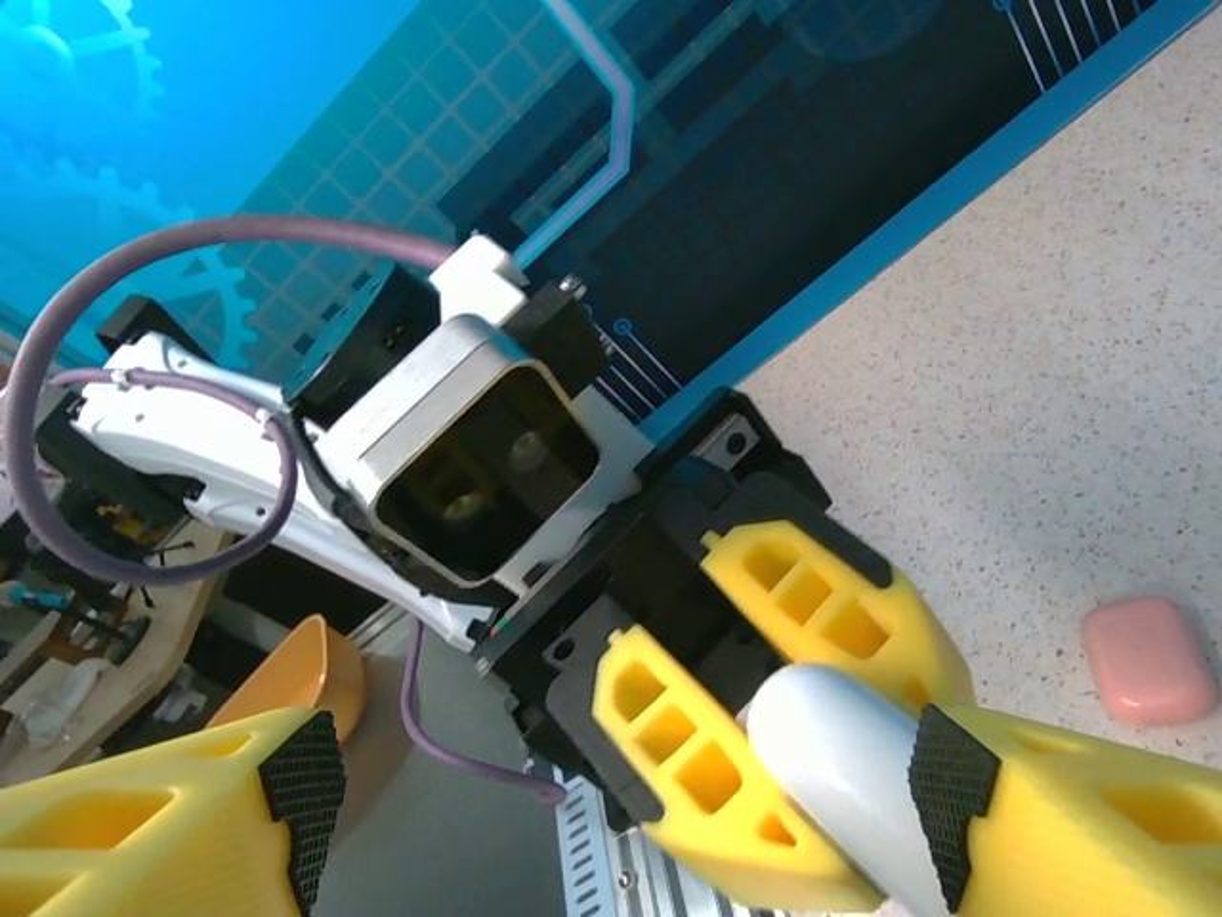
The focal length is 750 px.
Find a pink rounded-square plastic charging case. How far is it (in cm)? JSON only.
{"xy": [1156, 679], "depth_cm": 32.9}
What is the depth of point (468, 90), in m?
0.606
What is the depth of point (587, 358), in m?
0.155
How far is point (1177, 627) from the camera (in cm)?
33.6
